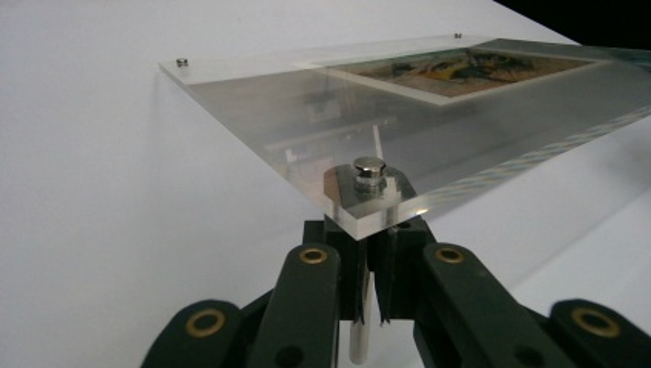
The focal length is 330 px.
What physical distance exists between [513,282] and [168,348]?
17.0cm

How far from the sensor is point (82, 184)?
16.7 centimetres

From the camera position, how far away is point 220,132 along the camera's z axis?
0.212 meters

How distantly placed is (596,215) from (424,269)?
0.707 ft

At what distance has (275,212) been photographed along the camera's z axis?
0.176 m

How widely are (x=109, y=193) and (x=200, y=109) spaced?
0.085m

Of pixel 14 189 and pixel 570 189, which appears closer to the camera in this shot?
pixel 14 189

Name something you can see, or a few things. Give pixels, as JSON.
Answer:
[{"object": "metal standoff post", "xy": [360, 338]}]

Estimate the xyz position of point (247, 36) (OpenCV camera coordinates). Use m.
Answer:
(-0.074, -0.141, 0.314)

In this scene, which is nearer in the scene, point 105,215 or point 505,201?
point 105,215

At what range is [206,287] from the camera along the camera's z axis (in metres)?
0.142

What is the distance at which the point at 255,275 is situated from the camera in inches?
5.87

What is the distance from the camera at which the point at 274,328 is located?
5.2cm

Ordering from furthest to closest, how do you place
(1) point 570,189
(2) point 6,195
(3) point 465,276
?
(1) point 570,189 → (2) point 6,195 → (3) point 465,276

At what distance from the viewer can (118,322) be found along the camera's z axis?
4.99 inches

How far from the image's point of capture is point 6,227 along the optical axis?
145 mm

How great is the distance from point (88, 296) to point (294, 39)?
27.7 centimetres

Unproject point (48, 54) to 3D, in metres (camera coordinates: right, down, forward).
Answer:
(-0.202, -0.095, 0.241)
